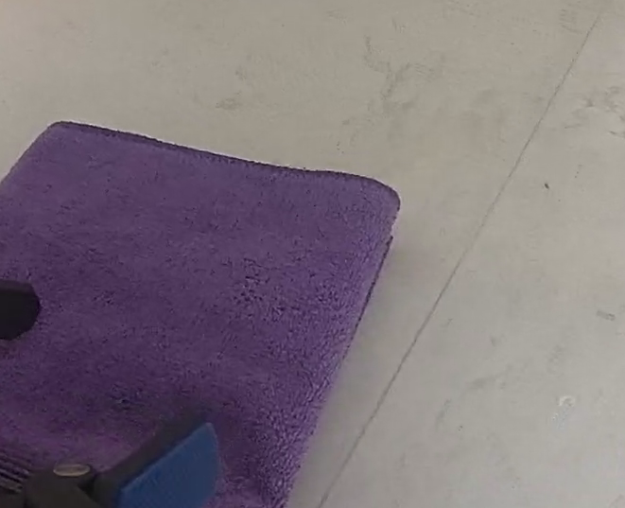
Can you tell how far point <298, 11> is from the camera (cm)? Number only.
40.2
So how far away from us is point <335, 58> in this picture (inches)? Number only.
14.3
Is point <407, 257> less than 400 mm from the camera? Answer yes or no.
yes
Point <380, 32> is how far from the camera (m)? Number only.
0.379
